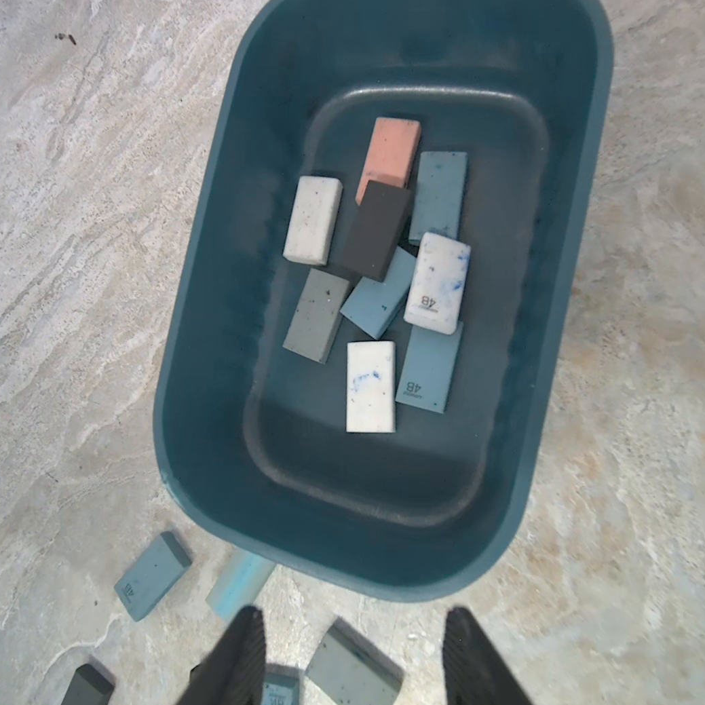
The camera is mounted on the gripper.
Question: Setting something down next to the white eraser at (434, 300) but not between the dark grey eraser at (90, 691) and the white eraser at (434, 300), which side of the white eraser at (434, 300) should it go, left or right?
Answer: right

Question: Would a line sliding down from the top of the photo reach the grey-blue eraser at (163, 564) before the dark grey eraser at (90, 691)?
Answer: yes

Question: To set a cup down right next to the grey-blue eraser at (163, 564), which side of the image should it go on, left or right?
Answer: left

Question: If a cursor that belongs on the dark grey eraser at (90, 691) sat on the white eraser at (434, 300) instead, which way would it be off, right or left?
Answer: right

